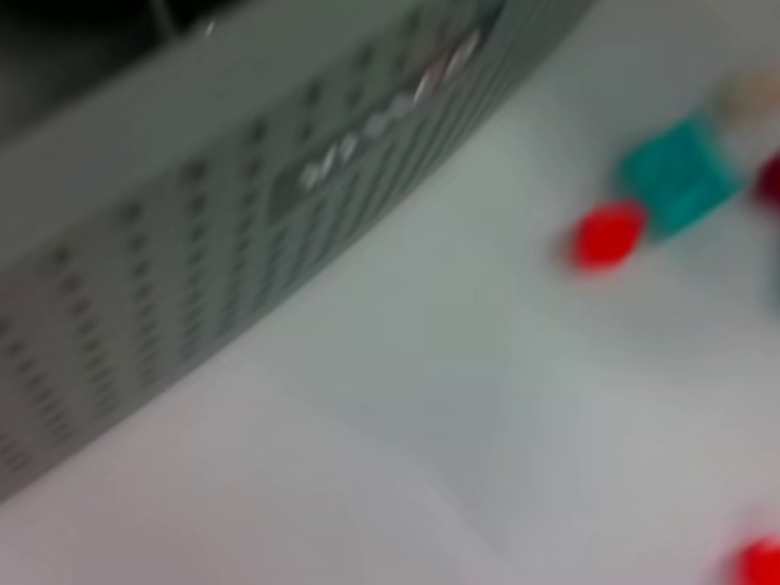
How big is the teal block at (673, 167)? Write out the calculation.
Actual span ~ 3.2 cm
Opposite edges: (655, 138), (704, 217)
Span in pixels = sqrt((704 - 655)**2 + (217 - 138)**2) = 93 px
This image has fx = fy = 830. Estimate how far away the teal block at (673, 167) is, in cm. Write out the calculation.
Depth = focal length * actual span / span in pixels = 830 * 3.2 / 93 = 28.6 cm
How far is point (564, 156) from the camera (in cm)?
28.9
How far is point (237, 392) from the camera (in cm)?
23.6
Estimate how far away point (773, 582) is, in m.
0.257
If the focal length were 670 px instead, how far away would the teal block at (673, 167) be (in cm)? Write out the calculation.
Depth = focal length * actual span / span in pixels = 670 * 3.2 / 93 = 23.1 cm
